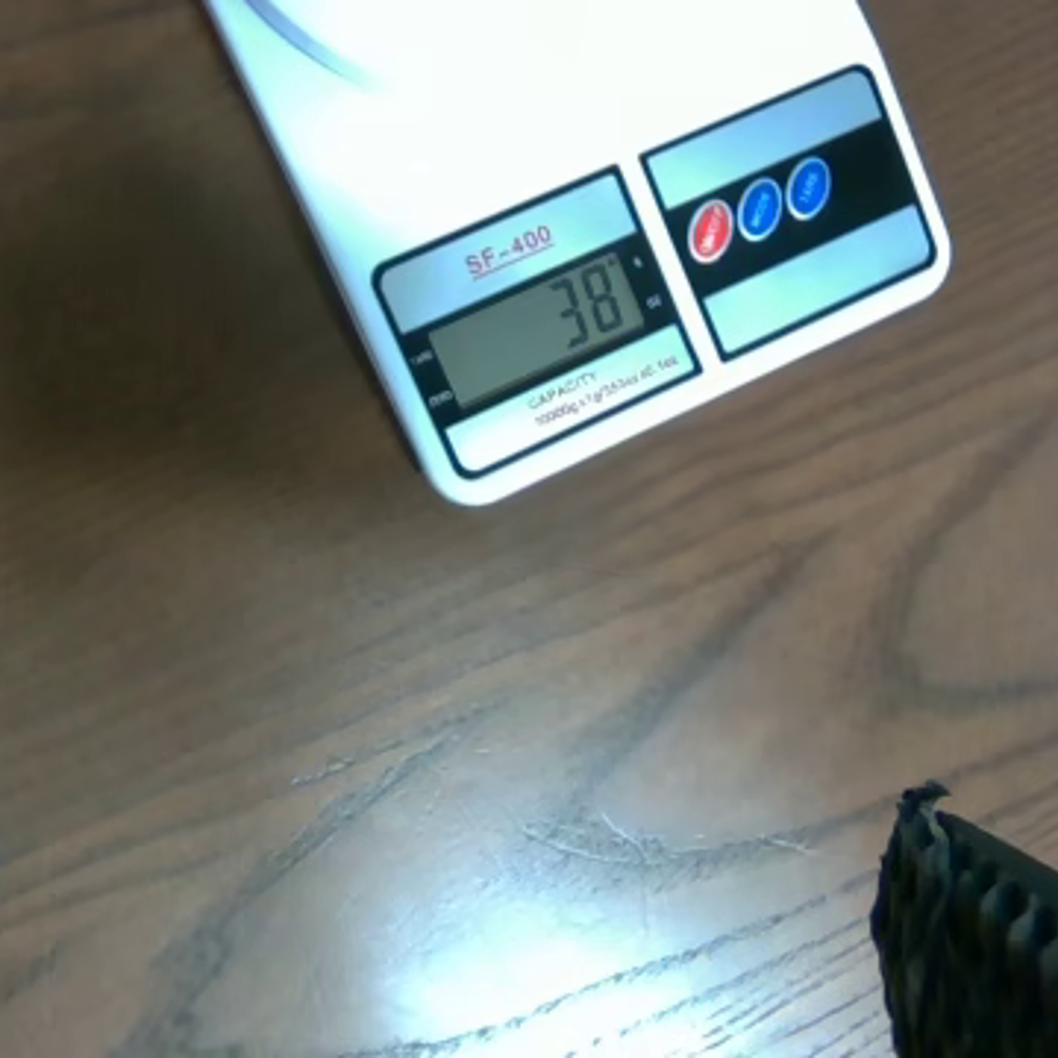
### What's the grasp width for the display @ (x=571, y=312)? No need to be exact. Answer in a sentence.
My estimate is 20 millimeters.

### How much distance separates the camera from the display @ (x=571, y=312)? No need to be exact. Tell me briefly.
Approximately 232 millimeters.

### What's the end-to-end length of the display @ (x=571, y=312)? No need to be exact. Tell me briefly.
Around 51 millimeters long.

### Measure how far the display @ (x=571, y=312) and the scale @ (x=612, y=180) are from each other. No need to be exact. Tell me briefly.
Somewhere around 34 millimeters.

